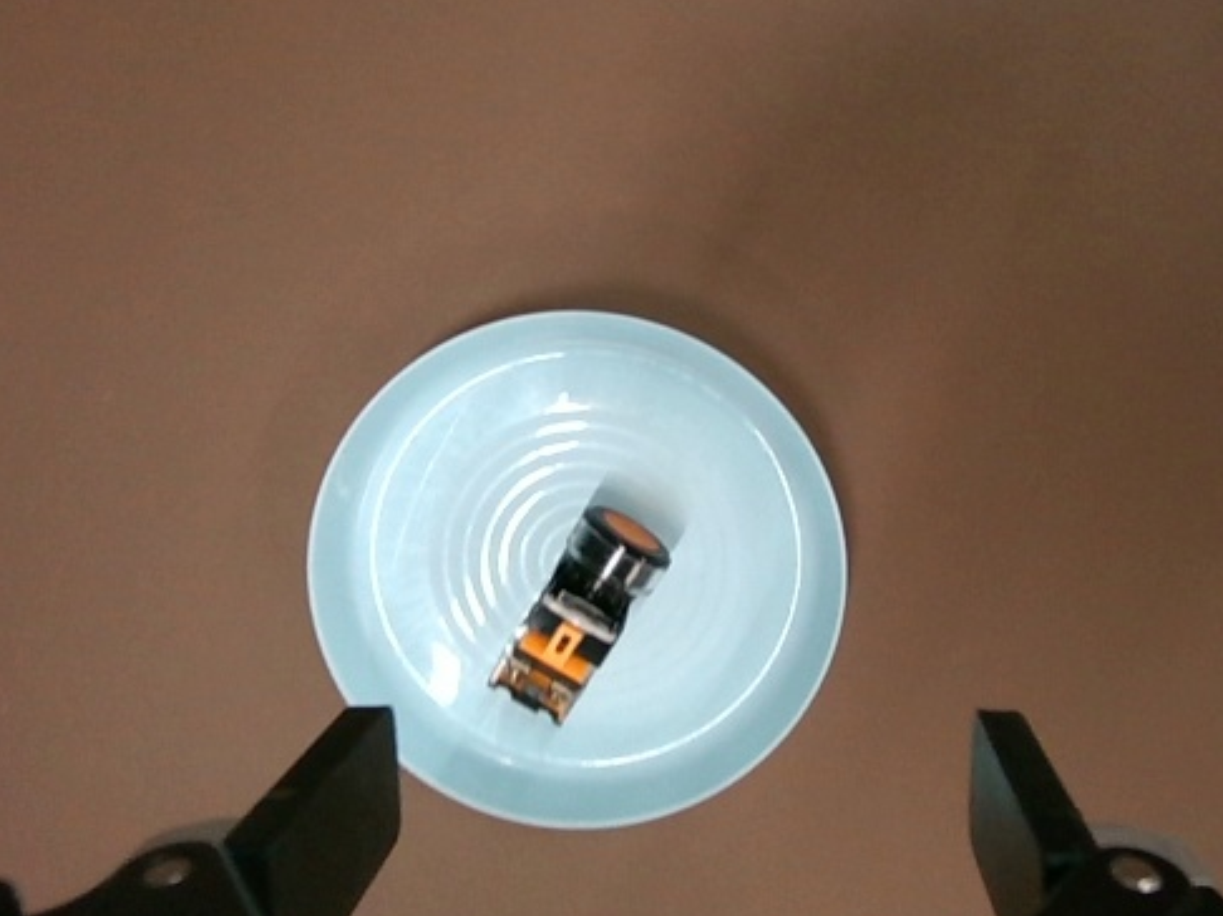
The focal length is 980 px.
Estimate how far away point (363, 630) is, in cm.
34.4
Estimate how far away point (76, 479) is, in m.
0.34
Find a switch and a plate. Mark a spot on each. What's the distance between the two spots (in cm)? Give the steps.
Switch: at (582, 607), depth ≈ 32.1 cm
Plate: at (766, 436), depth ≈ 33.9 cm
Difference across the image ≈ 8.2 cm
Depth difference = 33.9 - 32.1 = 1.8 cm
Total distance = √(difference across the image² + depth difference²) = √(8.2² + 1.8²) = 8.4 cm
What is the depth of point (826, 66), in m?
0.34
